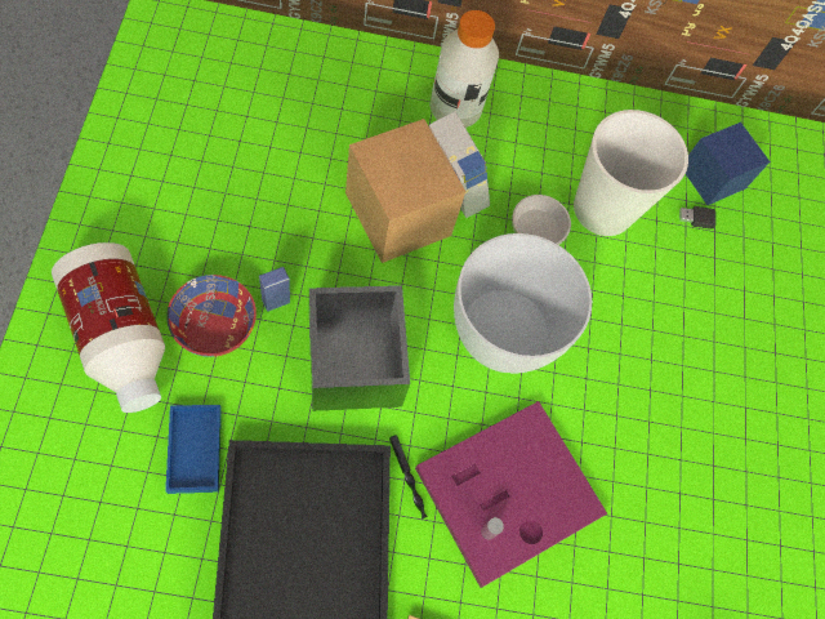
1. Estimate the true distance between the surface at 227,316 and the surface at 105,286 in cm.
10.5
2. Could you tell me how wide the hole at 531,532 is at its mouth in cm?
1.9
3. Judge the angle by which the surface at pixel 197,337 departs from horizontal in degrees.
1
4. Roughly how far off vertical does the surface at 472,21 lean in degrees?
90
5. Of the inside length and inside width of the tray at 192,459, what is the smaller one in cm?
3.4
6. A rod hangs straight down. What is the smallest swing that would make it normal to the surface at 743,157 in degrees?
0
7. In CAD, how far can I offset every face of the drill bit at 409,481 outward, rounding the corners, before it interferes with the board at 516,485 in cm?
0.4
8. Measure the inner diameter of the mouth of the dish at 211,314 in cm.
6.7
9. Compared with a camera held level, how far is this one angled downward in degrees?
66
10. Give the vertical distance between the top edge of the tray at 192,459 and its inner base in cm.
0.8
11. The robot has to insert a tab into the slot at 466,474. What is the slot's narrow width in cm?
0.9
